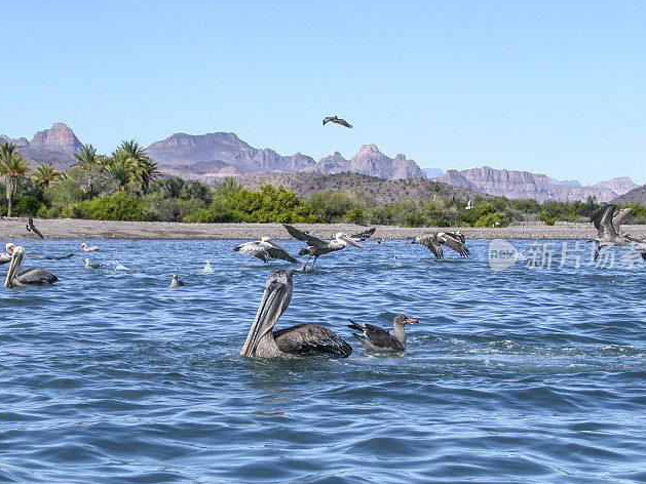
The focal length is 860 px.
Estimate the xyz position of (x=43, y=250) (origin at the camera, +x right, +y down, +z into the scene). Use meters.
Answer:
(-14.19, 0.44, 43.37)

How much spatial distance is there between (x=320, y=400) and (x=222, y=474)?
260 centimetres

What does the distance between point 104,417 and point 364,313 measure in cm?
962

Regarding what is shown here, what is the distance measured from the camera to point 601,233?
89.7 feet

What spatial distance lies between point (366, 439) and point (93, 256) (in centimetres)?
3280

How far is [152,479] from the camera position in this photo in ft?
18.7

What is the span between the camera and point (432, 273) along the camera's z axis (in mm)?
28242

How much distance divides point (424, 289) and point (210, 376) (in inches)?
511

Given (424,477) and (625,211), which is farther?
(625,211)

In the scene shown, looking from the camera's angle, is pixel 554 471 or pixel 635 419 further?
pixel 635 419

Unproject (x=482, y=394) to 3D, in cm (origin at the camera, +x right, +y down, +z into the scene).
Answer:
(162, 155, 876)

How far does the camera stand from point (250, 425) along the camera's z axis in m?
7.25

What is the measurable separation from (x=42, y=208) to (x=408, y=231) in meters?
33.8

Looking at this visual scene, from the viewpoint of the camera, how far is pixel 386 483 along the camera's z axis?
5.68 m

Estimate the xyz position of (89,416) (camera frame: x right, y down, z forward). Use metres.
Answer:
(-2.04, 1.53, 7.45)

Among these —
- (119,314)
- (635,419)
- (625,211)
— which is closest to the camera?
(635,419)

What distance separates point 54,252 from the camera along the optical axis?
4114 centimetres

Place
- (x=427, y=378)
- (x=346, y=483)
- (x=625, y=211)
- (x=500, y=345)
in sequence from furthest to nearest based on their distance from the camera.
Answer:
(x=625, y=211) → (x=500, y=345) → (x=427, y=378) → (x=346, y=483)

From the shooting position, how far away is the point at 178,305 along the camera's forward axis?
17.3 m

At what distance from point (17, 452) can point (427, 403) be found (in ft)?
12.6

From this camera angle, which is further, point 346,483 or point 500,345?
point 500,345

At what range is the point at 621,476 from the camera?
5.96 meters

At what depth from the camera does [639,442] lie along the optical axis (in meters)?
6.91
